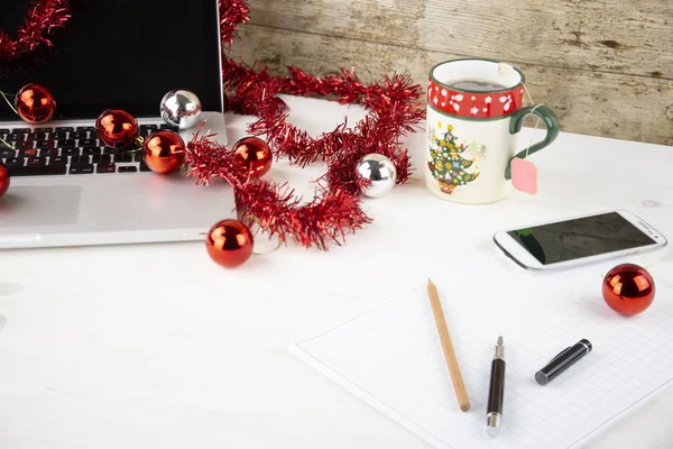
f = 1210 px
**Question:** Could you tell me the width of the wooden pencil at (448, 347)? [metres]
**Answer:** 0.007 metres.

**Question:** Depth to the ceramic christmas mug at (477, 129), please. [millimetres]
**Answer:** 995 millimetres.

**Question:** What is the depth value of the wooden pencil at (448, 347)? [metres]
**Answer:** 0.845 metres.

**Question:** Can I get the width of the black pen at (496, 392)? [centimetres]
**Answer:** 1.0 centimetres.

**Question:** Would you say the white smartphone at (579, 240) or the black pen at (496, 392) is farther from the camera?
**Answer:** The white smartphone.

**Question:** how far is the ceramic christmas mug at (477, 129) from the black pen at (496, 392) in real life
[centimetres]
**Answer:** 27.0 centimetres.

